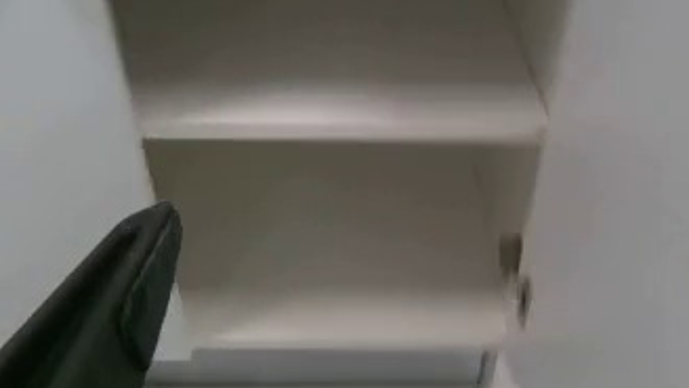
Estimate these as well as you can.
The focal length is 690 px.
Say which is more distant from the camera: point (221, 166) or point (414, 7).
Point (221, 166) is the more distant one.
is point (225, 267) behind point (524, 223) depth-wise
yes
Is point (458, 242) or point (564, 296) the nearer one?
Point (564, 296) is the nearer one.
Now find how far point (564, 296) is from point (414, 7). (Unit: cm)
My estimate is 38.7cm.
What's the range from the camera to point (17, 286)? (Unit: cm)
Roughly 71.4cm.
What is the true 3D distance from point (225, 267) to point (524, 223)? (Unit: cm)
Approximately 36.8cm.
